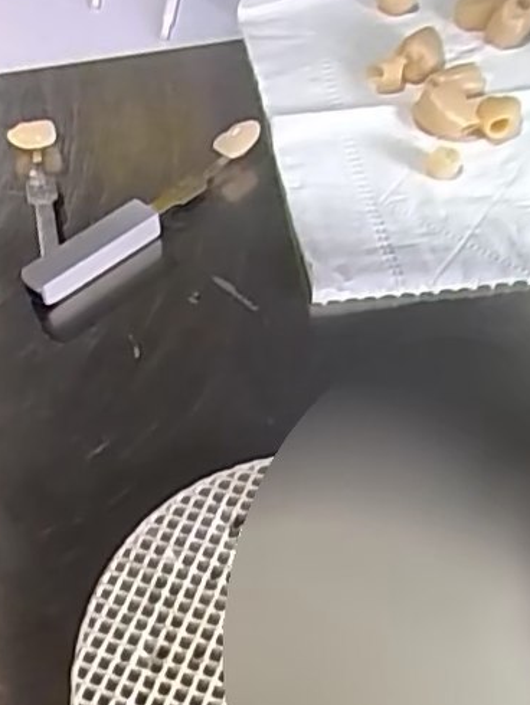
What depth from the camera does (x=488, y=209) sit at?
20.2 cm

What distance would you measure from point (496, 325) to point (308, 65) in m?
0.092

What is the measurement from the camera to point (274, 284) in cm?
18.5

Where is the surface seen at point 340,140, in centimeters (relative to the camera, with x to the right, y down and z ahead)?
(1.8, -5.1, 21.4)

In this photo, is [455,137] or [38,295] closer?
[38,295]

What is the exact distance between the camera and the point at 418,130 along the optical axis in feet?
0.711

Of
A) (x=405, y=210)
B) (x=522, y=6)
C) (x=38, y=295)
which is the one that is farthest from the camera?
(x=522, y=6)

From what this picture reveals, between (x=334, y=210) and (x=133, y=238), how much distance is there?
46 mm

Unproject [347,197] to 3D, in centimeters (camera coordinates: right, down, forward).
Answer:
(1.9, -3.5, 20.1)

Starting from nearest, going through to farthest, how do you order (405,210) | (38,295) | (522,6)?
1. (38,295)
2. (405,210)
3. (522,6)

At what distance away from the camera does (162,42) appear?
0.243m

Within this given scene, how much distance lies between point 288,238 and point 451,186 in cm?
4.3

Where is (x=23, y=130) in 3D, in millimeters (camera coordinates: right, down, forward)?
(-59, -54, 206)

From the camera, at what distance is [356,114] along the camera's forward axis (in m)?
0.219

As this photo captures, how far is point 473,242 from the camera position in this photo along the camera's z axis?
0.638 ft

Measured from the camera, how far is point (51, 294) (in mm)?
179

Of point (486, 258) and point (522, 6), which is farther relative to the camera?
point (522, 6)

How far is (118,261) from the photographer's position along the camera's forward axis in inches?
7.43

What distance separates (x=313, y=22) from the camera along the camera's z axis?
247 millimetres

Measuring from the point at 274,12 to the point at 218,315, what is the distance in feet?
0.358

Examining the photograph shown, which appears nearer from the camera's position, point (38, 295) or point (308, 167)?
point (38, 295)

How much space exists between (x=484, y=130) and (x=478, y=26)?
0.047 m

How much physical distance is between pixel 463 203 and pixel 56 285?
3.75 inches
